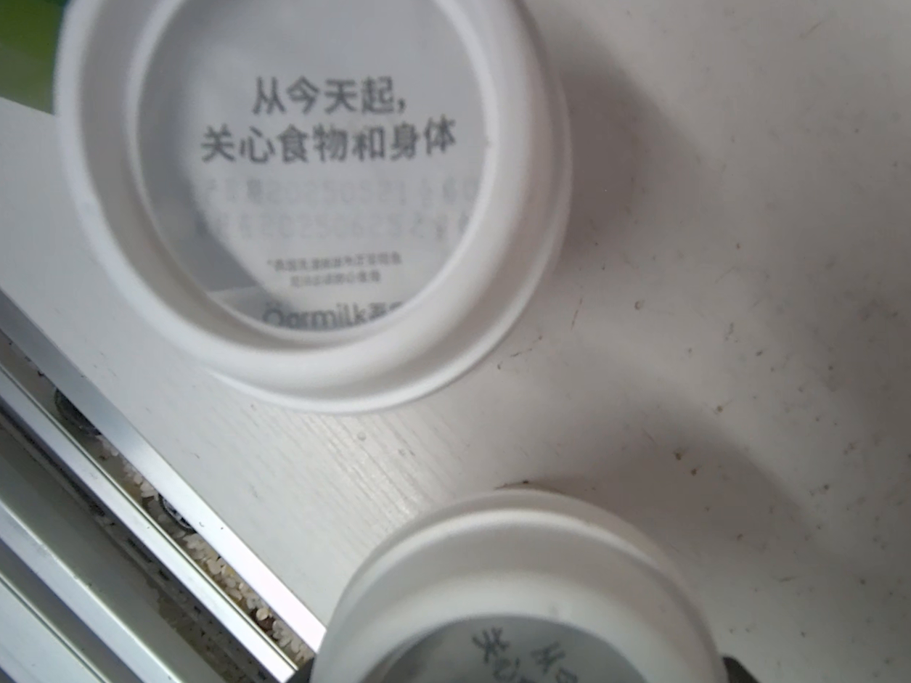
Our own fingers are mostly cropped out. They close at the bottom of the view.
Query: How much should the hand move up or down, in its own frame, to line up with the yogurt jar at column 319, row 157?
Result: Up 8.6 cm.
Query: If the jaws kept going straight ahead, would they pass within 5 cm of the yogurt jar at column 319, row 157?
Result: No.
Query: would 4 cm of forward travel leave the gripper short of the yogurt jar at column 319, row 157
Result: No.
